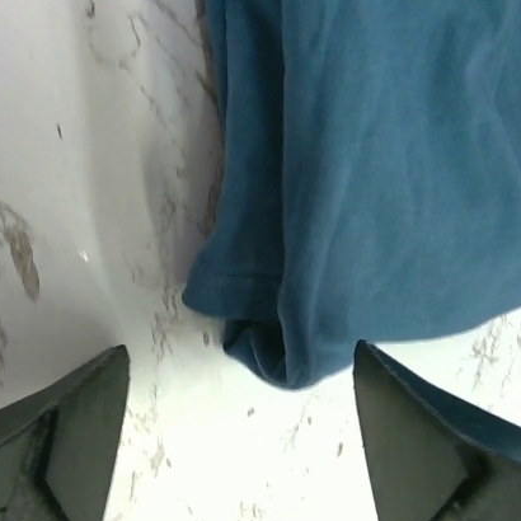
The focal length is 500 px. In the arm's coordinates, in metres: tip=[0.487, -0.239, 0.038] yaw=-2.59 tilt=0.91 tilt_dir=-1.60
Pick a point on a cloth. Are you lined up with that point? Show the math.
Cloth: at (417, 134)
Spot straight below the gripper: (198, 341)
Offset right in the picture ≈ 0.060 m
Offset up in the picture ≈ 0.067 m
Picture right, in the arm's axes = (cos(yaw), sin(yaw)) = (cos(-2.59), sin(-2.59)) = (-0.852, -0.524)
Picture up, in the arm's axes = (-sin(yaw), cos(yaw)) = (0.524, -0.852)
Move = offset right * picture right + offset up * picture up = 0.060 * (-0.852, -0.524) + 0.067 * (0.524, -0.852) = (-0.016, -0.089) m
Target = tip + move = (0.487, -0.239) + (-0.016, -0.089) = (0.471, -0.328) m
Length of the move = sqrt((-0.016)^2 + (-0.089)^2) = 0.090 m
Lined up (within 0.02 m)? 0.090 >= 0.02, so no
